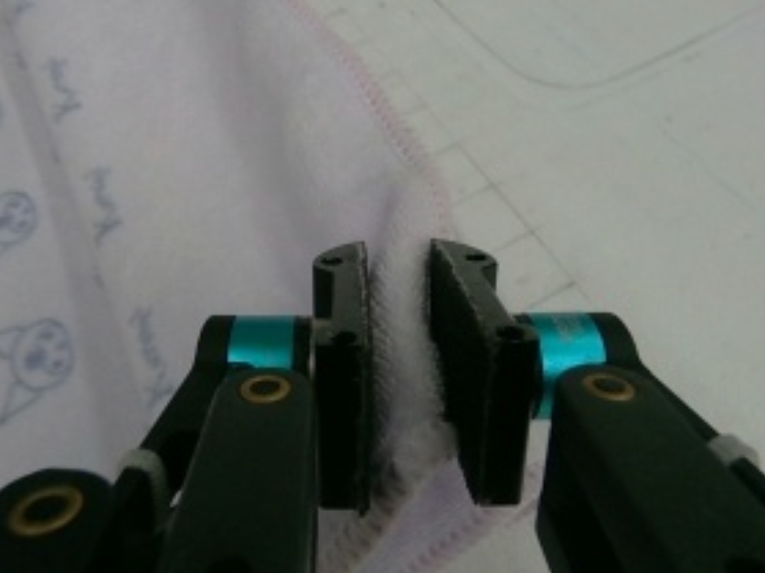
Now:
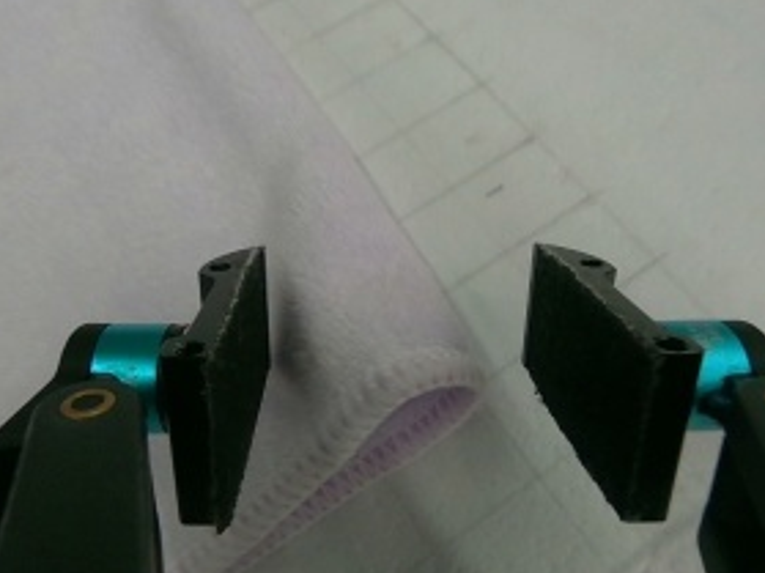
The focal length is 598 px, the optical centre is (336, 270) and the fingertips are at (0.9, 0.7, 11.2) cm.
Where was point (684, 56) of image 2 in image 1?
[701, 222]
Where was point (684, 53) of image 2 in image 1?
[701, 219]
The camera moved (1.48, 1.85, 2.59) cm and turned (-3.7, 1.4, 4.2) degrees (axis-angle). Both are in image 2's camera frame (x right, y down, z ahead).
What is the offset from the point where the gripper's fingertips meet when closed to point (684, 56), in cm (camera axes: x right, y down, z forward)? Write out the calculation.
Same point in image 1: (701, 222)
Lens distortion: small
Without the rotation = (701, 222) rotated by (3.7, -1.4, -4.2) degrees = (678, 158)
Shift in y = 158 - 56 = 102 px
Pixels from centre = 158 - 270 = -112 px
Depth = (focal length × move down - pixels from centre × move ahead) / shift = (598 × 1.85 - (-112) × 2.59) / 102 = (1106.3 - (-290.08)) / 102 = 1396.38 / 102 = 13.7 cm
Right of the camera = (x - centre x) × depth / focal length = (684 - 336) × 13.7 / 598 = 8.0 cm
Down from the camera = (y - centre y) × depth / focal length = (56 - 270) × 13.7 / 598 = -4.9 cm
From the fingertips = (right, down, depth) - fingertips = (8.0, -4.9, 13.7) - (0.9, 0.7, 11.2) = (7.1, -5.6, 2.5) cm
Between the fingers? no
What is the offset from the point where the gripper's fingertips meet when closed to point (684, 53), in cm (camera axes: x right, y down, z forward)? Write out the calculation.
Same point in image 1: (701, 219)
Lens distortion: small
Without the rotation = (701, 219) rotated by (3.7, -1.4, -4.2) degrees = (678, 155)
Shift in y = 155 - 53 = 102 px
Pixels from centre = 155 - 270 = -115 px
Depth = (focal length × move down - pixels from centre × move ahead) / shift = (598 × 1.85 - (-115) × 2.59) / 102 = (1106.3 - (-297.85)) / 102 = 1404.15 / 102 = 13.8 cm
Right of the camera = (x - centre x) × depth / focal length = (684 - 336) × 13.8 / 598 = 8.0 cm
Down from the camera = (y - centre y) × depth / focal length = (53 - 270) × 13.8 / 598 = -5.0 cm
From the fingertips = (right, down, depth) - fingertips = (8.0, -5.0, 13.8) - (0.9, 0.7, 11.2) = (7.1, -5.7, 2.6) cm
Between the fingers? no
